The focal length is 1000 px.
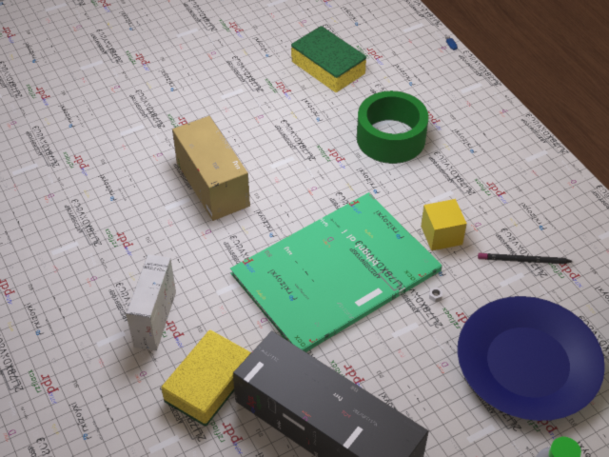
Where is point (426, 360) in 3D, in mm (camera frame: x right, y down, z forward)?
(150, 161, 1230)

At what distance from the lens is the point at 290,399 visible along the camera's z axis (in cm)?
111.9

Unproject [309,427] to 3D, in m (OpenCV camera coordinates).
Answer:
(0.006, 0.220, 1.106)

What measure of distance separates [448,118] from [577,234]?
27.1 cm

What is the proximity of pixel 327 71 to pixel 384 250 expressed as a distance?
336 mm

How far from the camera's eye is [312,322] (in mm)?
1251

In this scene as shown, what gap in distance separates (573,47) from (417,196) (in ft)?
4.439

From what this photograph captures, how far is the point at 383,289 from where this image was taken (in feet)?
4.211

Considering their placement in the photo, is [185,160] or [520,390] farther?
[185,160]

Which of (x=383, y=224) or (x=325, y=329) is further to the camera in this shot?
(x=383, y=224)

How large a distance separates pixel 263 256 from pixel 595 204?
1.538ft

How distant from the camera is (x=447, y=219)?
1.316 metres

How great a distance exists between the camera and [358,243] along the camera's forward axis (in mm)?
1332

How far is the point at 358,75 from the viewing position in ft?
5.079

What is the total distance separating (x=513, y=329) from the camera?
4.114ft

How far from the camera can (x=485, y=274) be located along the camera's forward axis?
1314 millimetres

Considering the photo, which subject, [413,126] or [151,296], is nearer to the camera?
[151,296]

